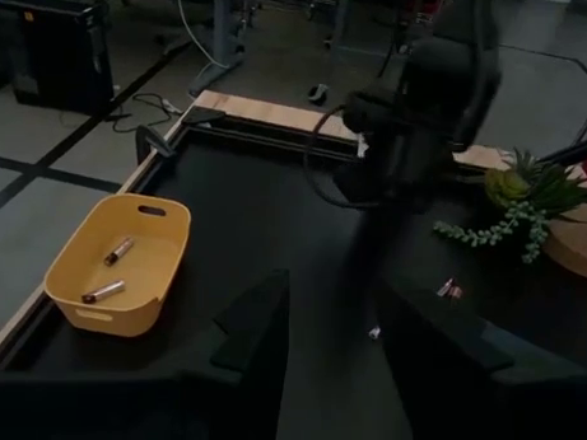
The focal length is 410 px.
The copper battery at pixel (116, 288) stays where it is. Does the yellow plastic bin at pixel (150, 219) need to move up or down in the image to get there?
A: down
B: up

A

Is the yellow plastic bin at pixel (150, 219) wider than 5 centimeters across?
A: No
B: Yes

B

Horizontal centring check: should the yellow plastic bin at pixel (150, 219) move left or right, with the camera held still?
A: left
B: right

B

